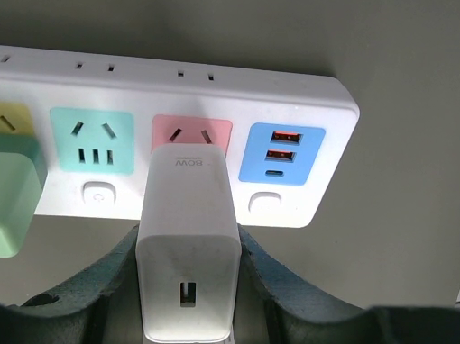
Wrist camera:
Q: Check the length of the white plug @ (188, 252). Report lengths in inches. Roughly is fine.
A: about 3 in
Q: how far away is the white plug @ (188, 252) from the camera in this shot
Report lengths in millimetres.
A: about 103 mm
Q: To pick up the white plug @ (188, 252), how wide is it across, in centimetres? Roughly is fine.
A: about 3 cm
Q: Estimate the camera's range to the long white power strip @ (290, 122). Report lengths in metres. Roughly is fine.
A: about 0.15 m
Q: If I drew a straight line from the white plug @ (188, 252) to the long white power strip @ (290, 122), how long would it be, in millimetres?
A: about 76 mm
